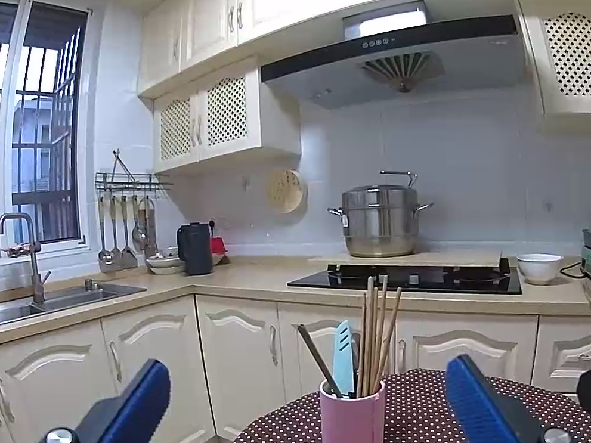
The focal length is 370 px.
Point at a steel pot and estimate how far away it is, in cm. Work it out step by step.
Location: (377, 219)
Edge pixels: (345, 242), (418, 199)
Span in pixels = √((418 - 345)² + (242 - 199)²) = 85 px
Actual span ≈ 29.3 cm
Distance = focal length × actual span / span in pixels = 370 × 29.3 / 85 = 127.5 cm
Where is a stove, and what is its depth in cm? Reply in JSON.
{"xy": [404, 276], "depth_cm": 110.3}
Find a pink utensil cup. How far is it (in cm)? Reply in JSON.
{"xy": [352, 426], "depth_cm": 39.6}
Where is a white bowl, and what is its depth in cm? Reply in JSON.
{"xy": [538, 268], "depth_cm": 91.8}
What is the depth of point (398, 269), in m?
1.13
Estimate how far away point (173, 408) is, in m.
1.29
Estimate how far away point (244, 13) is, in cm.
126.0
